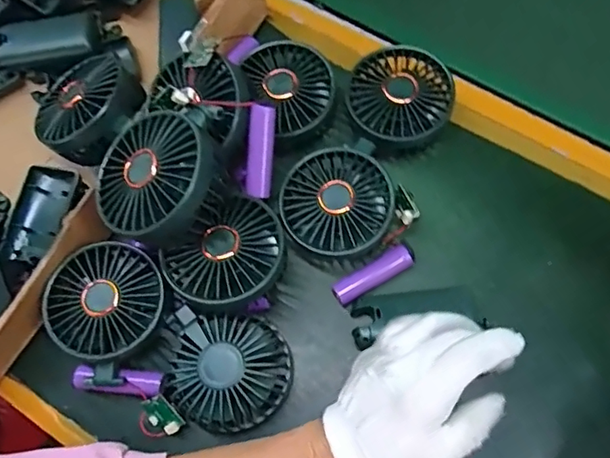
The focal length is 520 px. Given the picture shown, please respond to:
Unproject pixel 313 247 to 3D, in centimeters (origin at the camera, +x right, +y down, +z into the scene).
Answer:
(0.7, 1.4, 38.7)

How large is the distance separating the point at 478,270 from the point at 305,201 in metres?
0.150

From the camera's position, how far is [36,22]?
0.487m

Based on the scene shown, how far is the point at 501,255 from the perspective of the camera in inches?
16.36

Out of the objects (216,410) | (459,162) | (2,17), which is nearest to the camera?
(216,410)

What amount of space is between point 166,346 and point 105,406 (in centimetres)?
6.3

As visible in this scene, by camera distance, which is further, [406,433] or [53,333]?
[53,333]

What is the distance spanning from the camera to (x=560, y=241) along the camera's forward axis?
412mm

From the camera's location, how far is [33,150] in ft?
1.711

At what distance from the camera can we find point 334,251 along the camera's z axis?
0.385 m

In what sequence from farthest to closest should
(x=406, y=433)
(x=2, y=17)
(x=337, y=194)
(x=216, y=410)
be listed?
1. (x=2, y=17)
2. (x=337, y=194)
3. (x=216, y=410)
4. (x=406, y=433)

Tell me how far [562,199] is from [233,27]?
31.9 cm

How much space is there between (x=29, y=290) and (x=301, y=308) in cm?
19.7

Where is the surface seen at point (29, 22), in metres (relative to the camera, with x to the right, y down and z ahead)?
(-0.238, -0.178, 0.489)

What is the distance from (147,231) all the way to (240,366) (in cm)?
11.0

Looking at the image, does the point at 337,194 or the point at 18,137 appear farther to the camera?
the point at 18,137

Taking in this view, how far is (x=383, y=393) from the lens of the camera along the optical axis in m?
0.290

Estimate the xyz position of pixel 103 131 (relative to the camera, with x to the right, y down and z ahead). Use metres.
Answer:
(-0.155, -0.074, 0.424)

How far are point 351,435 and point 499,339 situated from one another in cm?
10.3

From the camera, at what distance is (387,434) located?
0.281 meters

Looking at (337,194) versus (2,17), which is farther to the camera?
(2,17)

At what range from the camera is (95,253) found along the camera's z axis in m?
0.404

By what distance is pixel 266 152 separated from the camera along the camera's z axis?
39.1cm
